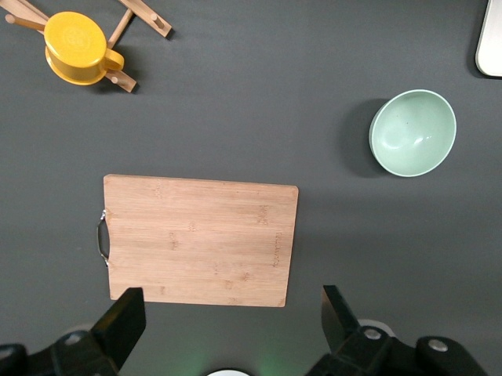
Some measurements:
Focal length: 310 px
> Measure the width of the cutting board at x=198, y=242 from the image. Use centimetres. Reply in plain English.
It measures about 32.7 cm.
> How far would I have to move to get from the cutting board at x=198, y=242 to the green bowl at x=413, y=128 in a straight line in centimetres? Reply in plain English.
About 42.3 cm, straight-line.
